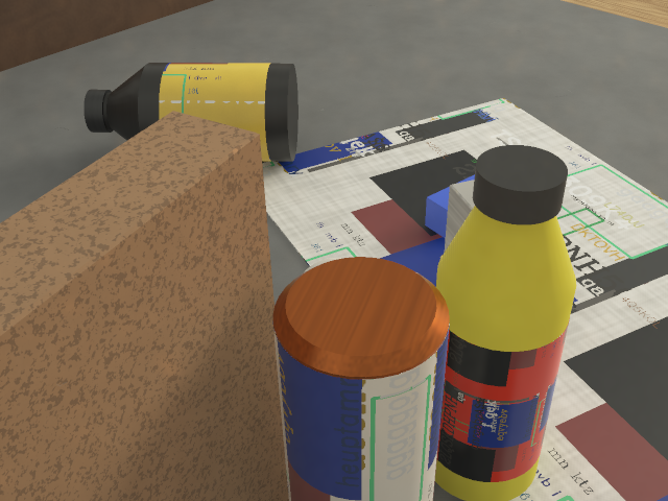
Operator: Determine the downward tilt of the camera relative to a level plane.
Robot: 37 deg
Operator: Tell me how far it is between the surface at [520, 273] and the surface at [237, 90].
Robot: 30.5 centimetres
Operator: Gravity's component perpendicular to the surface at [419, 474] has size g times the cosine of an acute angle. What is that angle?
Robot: 90 deg
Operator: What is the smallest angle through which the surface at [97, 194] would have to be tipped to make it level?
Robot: 0 deg
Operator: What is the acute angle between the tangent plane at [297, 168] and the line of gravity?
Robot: 90 deg
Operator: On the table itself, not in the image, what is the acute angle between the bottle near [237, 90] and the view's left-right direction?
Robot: 3 deg
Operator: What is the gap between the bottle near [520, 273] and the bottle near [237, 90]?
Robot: 23.0 centimetres
